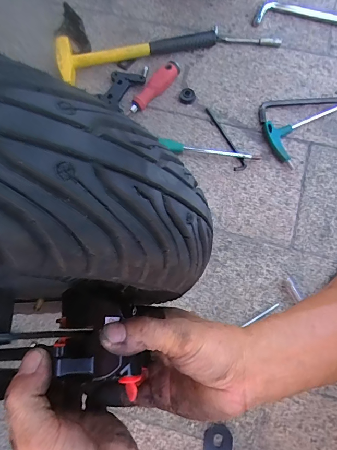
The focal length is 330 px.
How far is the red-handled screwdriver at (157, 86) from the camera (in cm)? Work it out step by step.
Opposite edges: (177, 64), (130, 111)
Actual size across the view ≈ 12.4 cm
Apparent size = √((177 − 130)² + (111 − 64)²) = 66 px
Depth = focal length × actual size / apparent size = 330 × 12.4 / 66 = 62.0 cm
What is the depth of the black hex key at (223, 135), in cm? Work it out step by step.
Opposite edges: (207, 107), (238, 171)
Actual size across the view ≈ 12.8 cm
Apparent size = √((238 − 207)² + (171 − 107)²) = 71 px
Depth = focal length × actual size / apparent size = 330 × 12.8 / 71 = 59.5 cm
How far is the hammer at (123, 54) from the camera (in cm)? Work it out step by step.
Opposite edges: (54, 49), (216, 43)
Actual size across the view ≈ 31.3 cm
Apparent size = √((216 − 54)² + (49 − 43)²) = 162 px
Depth = focal length × actual size / apparent size = 330 × 31.3 / 162 = 63.8 cm
